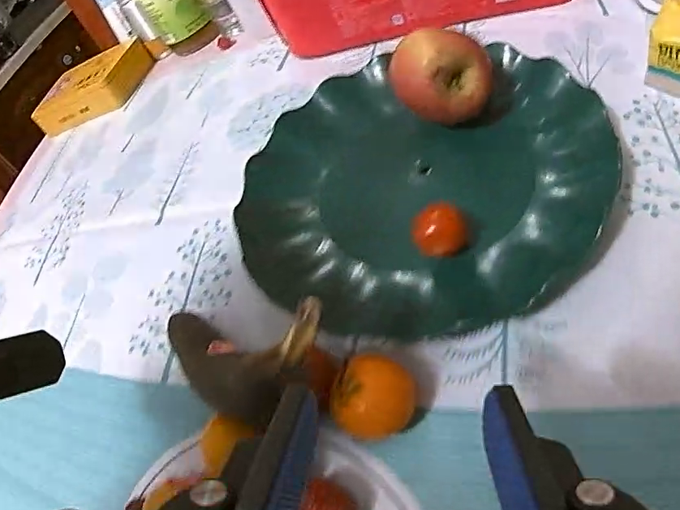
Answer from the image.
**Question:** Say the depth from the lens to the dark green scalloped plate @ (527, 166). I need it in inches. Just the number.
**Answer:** 11.7

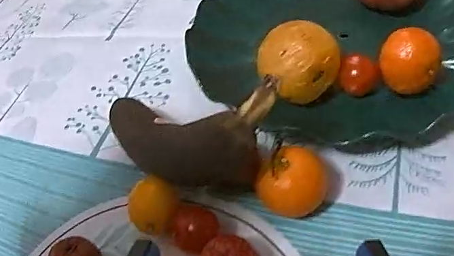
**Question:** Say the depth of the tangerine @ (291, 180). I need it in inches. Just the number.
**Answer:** 8.6

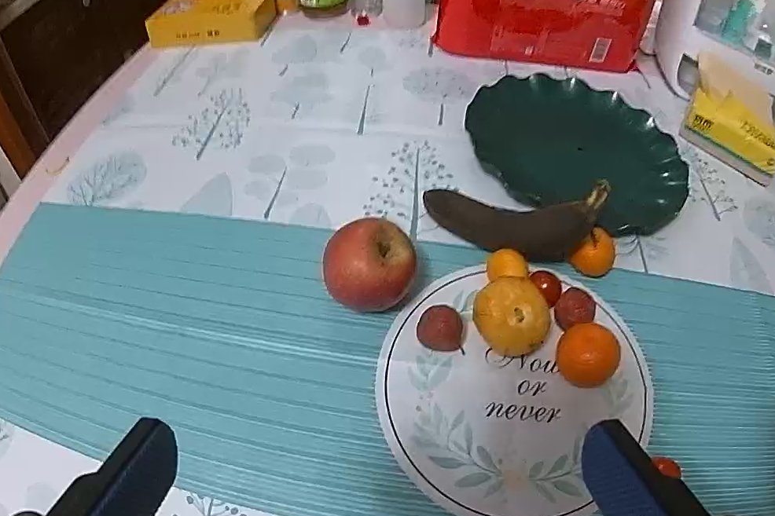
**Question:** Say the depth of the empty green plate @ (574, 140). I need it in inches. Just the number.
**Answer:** 18.6

